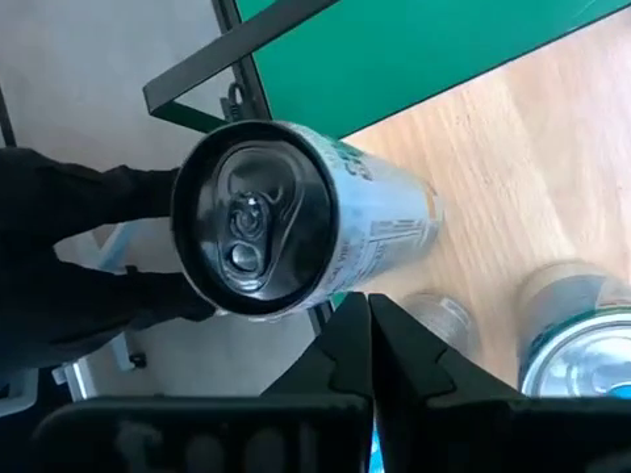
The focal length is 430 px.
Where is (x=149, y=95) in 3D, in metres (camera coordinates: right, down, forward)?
(-0.061, -0.052, 0.157)

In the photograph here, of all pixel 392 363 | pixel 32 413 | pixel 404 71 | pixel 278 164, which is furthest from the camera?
pixel 32 413

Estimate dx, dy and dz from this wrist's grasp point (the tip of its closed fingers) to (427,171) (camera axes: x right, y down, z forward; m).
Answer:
(0.052, -0.057, 0.137)

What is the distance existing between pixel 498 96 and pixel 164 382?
147.9cm

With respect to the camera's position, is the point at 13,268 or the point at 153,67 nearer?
the point at 13,268

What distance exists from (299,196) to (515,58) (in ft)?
0.609

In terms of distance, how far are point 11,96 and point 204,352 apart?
1.402 meters

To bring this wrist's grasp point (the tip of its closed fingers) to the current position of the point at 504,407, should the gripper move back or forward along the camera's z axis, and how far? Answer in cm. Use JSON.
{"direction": "back", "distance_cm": 6.9}

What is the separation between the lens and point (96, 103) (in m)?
1.584

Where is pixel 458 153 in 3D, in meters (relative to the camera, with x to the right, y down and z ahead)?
(0.081, -0.047, 0.239)

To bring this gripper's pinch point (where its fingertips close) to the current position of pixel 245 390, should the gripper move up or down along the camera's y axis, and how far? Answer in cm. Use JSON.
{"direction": "down", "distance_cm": 45.8}

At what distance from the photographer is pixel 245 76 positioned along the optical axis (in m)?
0.342

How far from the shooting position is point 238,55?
142 mm

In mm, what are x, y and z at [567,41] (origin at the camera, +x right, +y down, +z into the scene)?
(130, -101, 214)

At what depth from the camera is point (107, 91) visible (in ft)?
5.118

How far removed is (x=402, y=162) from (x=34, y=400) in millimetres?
1319

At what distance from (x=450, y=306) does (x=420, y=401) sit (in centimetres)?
18.2

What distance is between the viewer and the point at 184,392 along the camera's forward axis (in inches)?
55.53

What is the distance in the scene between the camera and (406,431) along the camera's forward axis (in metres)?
0.068

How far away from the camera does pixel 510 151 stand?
227 millimetres

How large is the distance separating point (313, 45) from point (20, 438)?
1.466m

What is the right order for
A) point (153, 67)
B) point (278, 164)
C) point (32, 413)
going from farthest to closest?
point (153, 67) → point (32, 413) → point (278, 164)

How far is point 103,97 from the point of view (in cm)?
157.0

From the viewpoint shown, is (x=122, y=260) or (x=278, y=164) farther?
(x=122, y=260)

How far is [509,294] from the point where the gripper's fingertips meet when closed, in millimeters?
152

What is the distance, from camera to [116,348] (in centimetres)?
148.2

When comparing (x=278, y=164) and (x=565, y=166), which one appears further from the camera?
(x=565, y=166)
